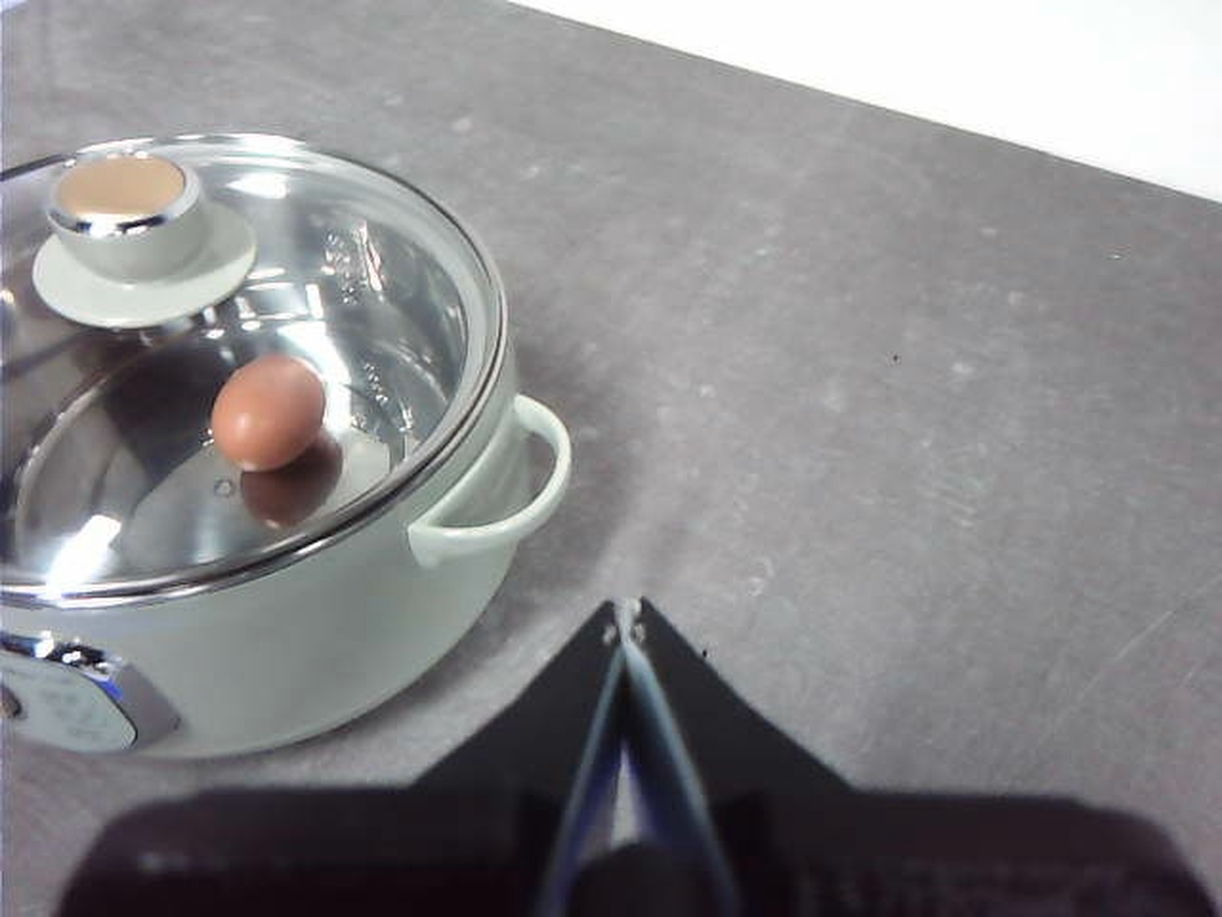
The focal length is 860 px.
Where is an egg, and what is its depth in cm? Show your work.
Location: (270, 405)
Opposite edges: (219, 449), (317, 376)
Size in pixels = √((317 − 219)² + (449 − 376)²) = 122 px
Physical size ≈ 5.0 cm
Depth = focal length × physical size ÷ size in pixels = 860 × 5.0 ÷ 122 = 35.2 cm
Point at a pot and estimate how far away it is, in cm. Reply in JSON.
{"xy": [201, 606], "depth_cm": 25.9}
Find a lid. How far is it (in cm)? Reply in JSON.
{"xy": [363, 281], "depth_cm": 39.9}
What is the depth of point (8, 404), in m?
0.364
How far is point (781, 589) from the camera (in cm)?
42.0
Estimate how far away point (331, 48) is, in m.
0.725
